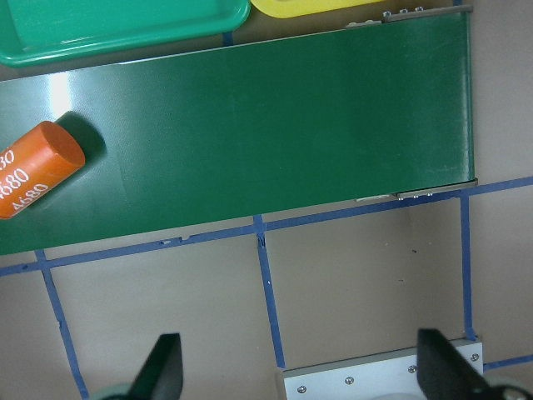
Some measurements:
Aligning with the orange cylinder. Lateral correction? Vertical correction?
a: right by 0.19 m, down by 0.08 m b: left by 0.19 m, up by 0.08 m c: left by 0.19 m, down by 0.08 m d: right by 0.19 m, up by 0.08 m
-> b: left by 0.19 m, up by 0.08 m
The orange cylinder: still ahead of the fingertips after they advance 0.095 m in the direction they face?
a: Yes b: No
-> a: Yes
